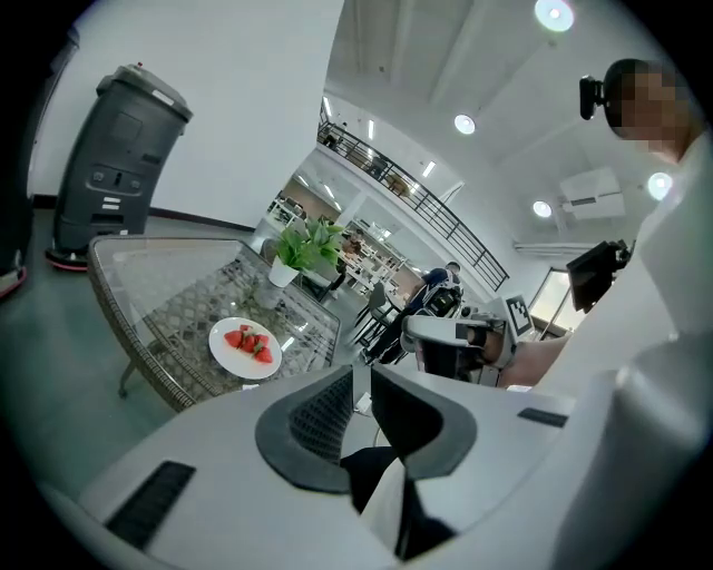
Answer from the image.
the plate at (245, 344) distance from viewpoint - 0.3 metres
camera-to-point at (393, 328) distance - 1.8 metres
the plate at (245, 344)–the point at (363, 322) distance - 2.3 metres
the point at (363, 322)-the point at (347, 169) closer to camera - the point at (363, 322)
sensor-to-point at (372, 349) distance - 2.0 metres
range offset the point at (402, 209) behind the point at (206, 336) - 4.3 metres
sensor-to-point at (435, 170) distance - 4.4 metres
